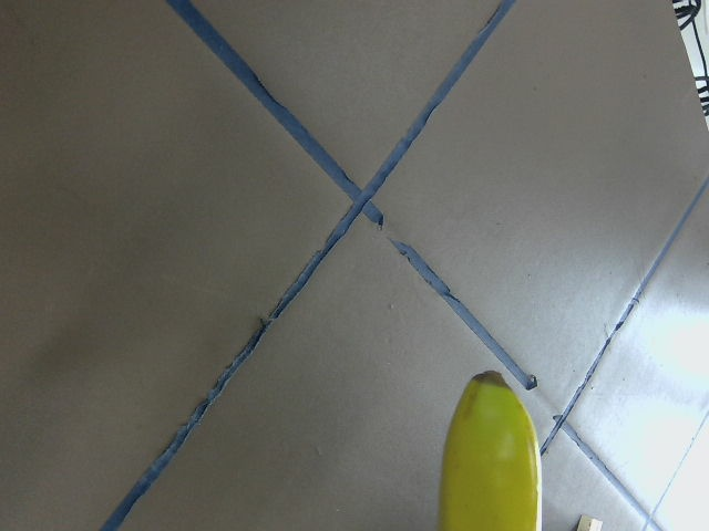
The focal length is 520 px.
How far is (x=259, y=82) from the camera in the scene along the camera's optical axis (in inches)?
12.06

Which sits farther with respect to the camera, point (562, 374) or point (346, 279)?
point (562, 374)

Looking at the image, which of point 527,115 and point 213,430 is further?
point 527,115

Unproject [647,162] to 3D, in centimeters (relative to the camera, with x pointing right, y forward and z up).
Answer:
(32.3, 56.8, 11.8)

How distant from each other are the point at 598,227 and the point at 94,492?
50.7 centimetres

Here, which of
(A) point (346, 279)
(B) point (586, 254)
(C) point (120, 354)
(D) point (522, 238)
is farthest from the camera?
(B) point (586, 254)

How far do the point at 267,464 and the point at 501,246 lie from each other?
0.880 feet

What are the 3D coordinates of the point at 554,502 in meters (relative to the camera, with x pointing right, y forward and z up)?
(0.243, 0.627, -0.286)

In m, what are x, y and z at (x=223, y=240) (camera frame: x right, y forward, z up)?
(-0.081, 0.316, 0.017)

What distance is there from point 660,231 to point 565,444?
0.279 metres

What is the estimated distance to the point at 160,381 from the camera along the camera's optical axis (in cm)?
31.4

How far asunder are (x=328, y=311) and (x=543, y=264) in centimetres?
24.5

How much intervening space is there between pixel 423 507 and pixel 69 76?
1.469 feet

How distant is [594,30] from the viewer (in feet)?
1.530

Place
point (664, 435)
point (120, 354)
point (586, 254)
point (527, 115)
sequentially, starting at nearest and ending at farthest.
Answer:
point (120, 354), point (527, 115), point (586, 254), point (664, 435)

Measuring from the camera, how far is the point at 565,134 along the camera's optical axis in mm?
477

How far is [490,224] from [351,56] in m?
0.191

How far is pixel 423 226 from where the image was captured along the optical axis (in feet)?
1.330

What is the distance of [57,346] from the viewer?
0.277 m

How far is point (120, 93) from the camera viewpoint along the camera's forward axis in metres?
0.266

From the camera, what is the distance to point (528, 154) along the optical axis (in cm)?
45.5

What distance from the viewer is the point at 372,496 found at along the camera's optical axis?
1.455ft

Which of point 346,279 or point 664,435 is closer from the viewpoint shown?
point 346,279
